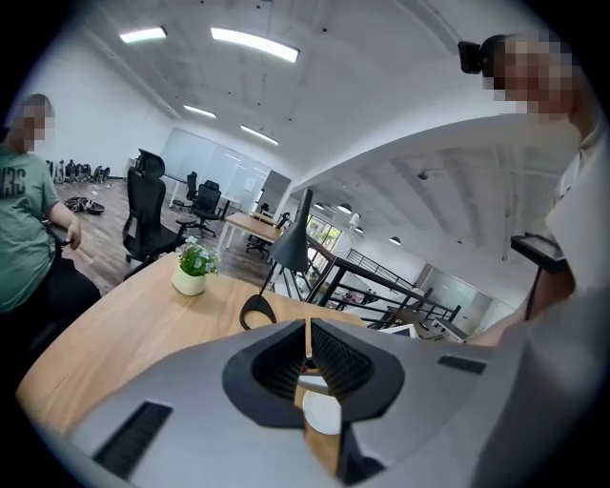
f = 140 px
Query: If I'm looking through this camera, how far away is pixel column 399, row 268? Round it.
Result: ~557 cm
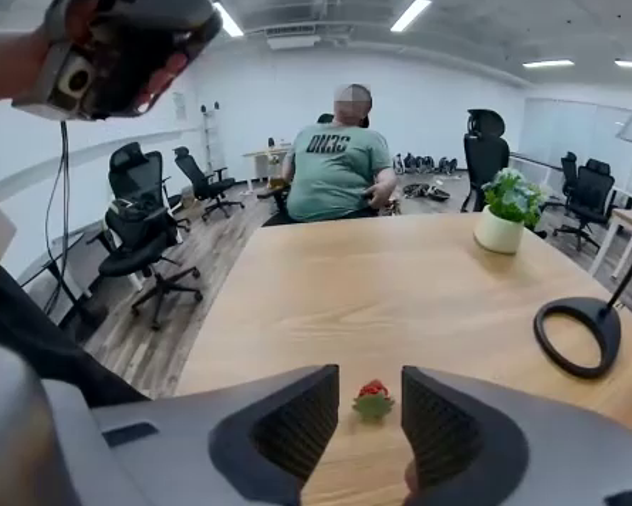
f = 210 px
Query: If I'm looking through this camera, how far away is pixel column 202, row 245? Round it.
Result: ~241 cm
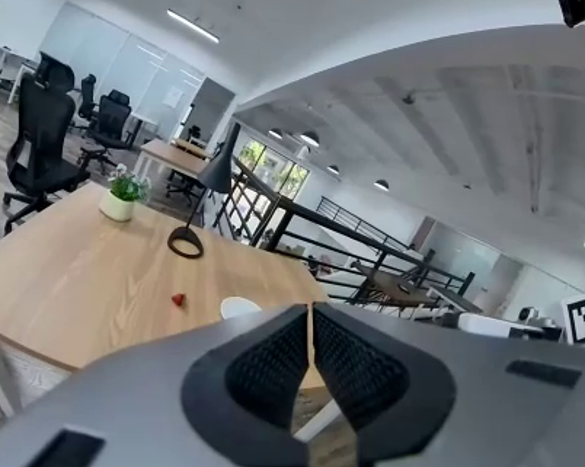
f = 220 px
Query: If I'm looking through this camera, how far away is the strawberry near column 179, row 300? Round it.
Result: ~56 cm
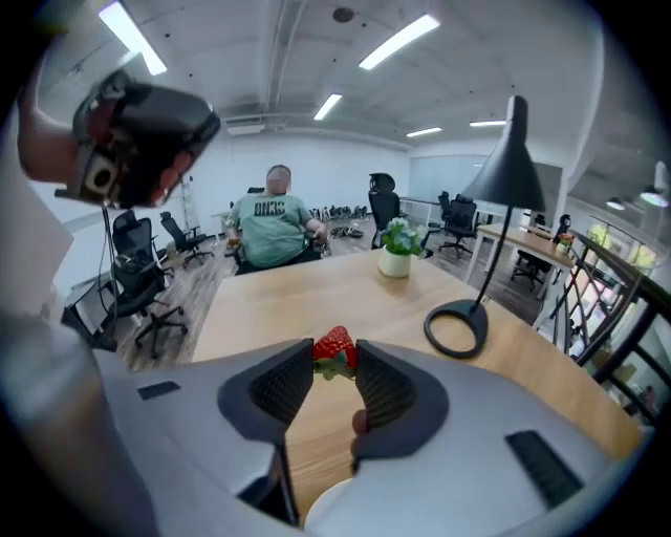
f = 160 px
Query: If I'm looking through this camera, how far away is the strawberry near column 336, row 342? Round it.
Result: ~11 cm
